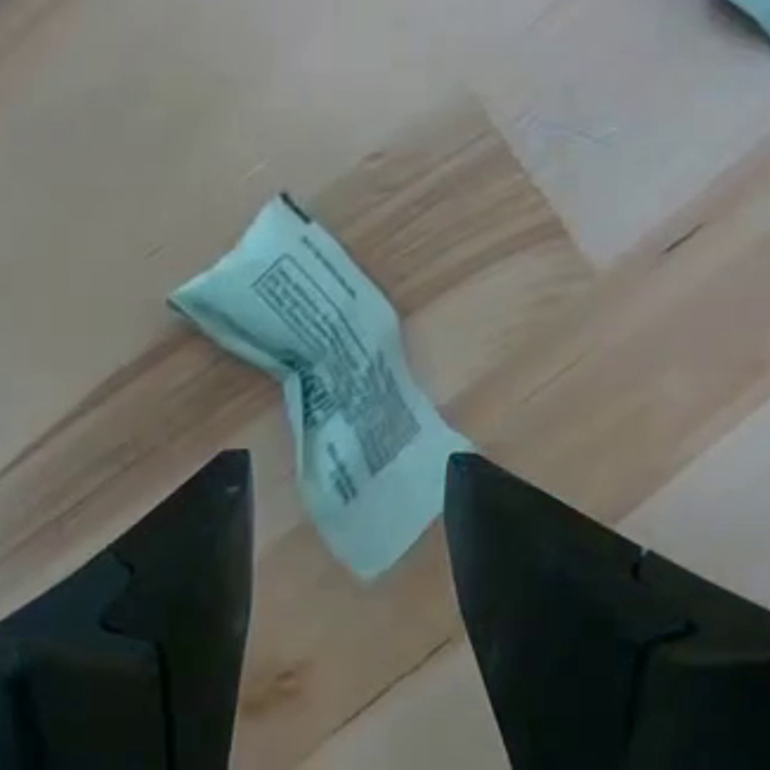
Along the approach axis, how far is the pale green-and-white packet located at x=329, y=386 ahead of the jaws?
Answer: 21 mm.
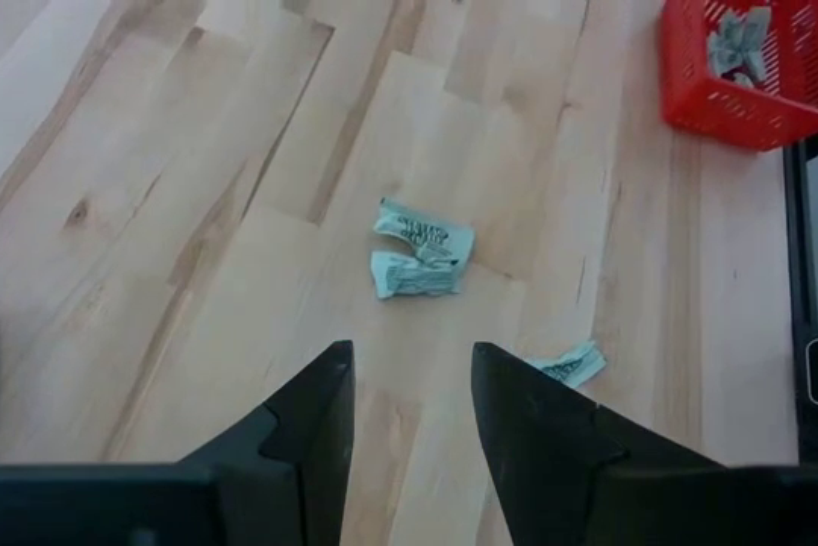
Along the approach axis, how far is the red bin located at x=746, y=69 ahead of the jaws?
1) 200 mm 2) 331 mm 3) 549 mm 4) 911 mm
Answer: 2
